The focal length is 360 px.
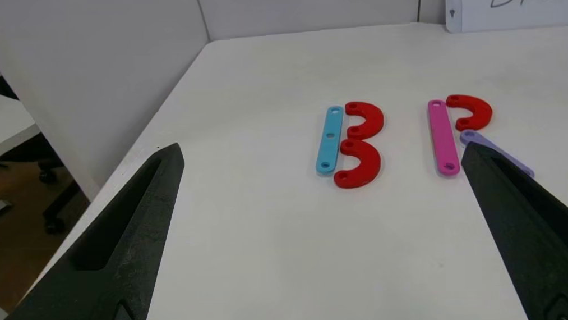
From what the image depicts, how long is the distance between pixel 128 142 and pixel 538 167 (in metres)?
0.484

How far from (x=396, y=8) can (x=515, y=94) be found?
28.7 centimetres

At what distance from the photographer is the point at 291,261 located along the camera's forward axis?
30.0cm

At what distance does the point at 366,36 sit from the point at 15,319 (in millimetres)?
631

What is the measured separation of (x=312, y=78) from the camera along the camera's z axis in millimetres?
537

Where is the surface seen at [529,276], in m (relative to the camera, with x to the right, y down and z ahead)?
(0.062, 0.029, 0.087)

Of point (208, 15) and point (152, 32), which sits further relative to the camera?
point (208, 15)

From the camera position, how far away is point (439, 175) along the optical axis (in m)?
0.342

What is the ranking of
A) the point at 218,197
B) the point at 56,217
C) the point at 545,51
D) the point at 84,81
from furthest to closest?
the point at 56,217 → the point at 545,51 → the point at 84,81 → the point at 218,197

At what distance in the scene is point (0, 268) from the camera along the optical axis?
1.336 meters

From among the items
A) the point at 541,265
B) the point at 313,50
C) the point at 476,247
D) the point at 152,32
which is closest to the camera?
the point at 541,265

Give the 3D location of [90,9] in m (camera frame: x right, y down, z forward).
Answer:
(-0.231, -0.180, 0.443)

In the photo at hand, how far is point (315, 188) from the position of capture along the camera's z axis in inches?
14.16

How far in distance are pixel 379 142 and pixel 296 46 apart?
0.311 metres

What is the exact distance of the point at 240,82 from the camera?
0.565 m

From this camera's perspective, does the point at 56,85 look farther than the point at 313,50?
No

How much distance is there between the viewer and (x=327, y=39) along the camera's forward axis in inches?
24.99

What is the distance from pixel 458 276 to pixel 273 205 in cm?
17.2

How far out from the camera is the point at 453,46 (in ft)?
1.746

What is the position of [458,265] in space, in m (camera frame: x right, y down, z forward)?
(0.134, 0.080, 0.269)

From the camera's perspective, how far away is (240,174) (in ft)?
1.302

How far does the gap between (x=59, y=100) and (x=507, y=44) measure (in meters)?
0.585

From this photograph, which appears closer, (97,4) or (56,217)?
(97,4)
